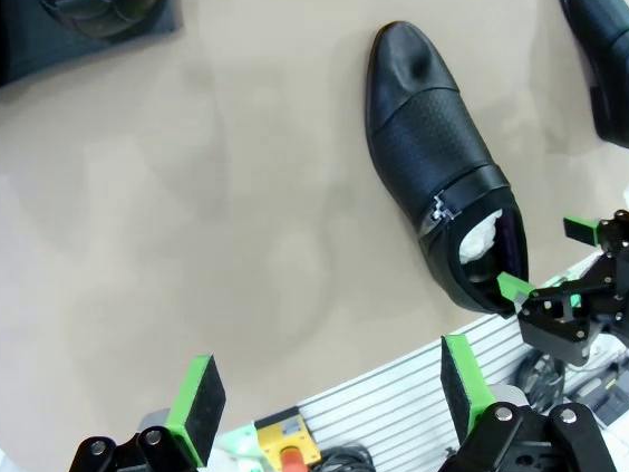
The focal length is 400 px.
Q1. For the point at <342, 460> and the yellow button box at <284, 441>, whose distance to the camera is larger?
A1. The point at <342, 460> is further.

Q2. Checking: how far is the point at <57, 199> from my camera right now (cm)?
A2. Around 31.1 cm.

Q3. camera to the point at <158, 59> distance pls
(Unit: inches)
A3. 11.8 in from the camera.

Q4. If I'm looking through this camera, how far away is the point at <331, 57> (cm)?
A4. Somewhere near 32.8 cm.

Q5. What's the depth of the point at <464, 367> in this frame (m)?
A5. Estimated at 0.110 m.

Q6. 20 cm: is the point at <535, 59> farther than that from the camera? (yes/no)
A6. Yes.

